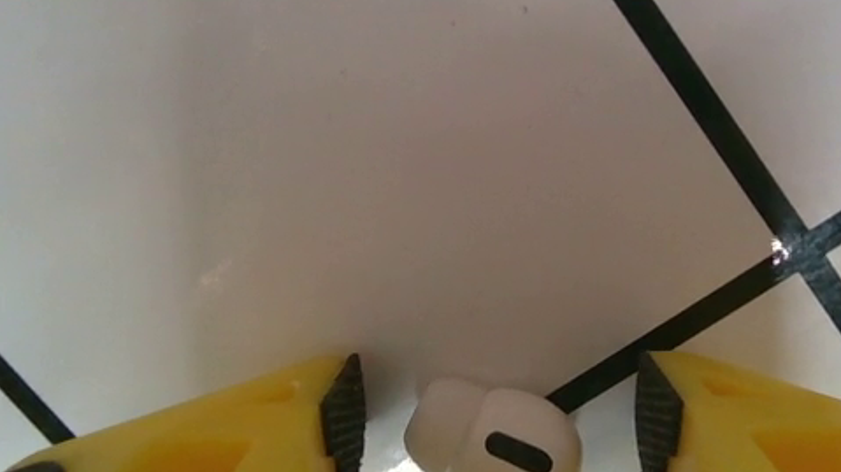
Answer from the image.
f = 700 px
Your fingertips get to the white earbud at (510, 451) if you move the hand 0.1 centimeters right, 0.0 centimeters down and 1.0 centimeters back.
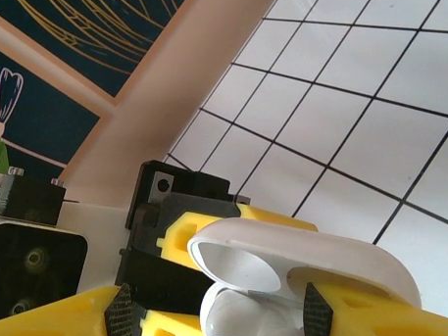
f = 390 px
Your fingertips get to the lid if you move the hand 0.8 centimeters right, 0.6 centimeters up and 1.1 centimeters forward.
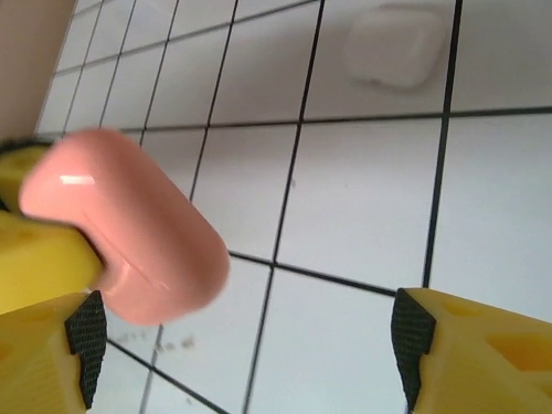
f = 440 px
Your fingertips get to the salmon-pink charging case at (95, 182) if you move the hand 3.7 centimeters left, 1.9 centimeters up and 2.4 centimeters forward.
